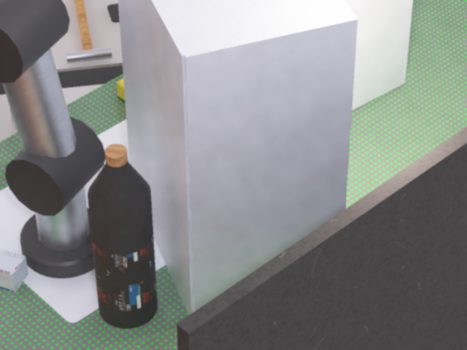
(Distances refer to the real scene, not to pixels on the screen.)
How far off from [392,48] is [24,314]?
30.78 inches

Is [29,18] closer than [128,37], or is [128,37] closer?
[29,18]

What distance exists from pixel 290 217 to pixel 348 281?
0.313m

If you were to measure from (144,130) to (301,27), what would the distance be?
38.8cm

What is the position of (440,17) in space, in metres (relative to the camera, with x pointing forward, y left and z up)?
(2.713, -0.383, 0.291)

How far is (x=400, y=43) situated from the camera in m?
2.493

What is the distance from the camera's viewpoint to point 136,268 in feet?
6.800

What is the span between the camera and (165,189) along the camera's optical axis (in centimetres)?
212.0

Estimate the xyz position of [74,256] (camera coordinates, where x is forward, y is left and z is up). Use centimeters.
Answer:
(221.4, 24.1, -12.3)

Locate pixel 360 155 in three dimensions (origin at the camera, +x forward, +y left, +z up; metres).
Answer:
(2.432, -0.210, 0.032)

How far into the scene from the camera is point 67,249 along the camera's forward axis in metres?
2.222

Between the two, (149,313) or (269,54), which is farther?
(149,313)

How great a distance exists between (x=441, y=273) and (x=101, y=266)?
48.0cm

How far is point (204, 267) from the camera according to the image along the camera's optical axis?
2.090 m

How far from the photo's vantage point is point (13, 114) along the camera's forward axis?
2.073 meters

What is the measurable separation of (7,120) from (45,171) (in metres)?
1.843

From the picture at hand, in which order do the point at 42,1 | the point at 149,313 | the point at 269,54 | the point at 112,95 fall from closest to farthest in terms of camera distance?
1. the point at 269,54
2. the point at 42,1
3. the point at 149,313
4. the point at 112,95

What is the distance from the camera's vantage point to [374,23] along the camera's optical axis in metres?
2.417

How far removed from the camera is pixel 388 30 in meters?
2.451

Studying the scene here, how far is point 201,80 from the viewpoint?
1.859 meters

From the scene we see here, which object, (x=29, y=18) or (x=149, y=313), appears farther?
(x=149, y=313)

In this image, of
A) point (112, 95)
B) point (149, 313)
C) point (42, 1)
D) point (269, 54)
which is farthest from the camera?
point (112, 95)

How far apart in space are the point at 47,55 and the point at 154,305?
0.406 m
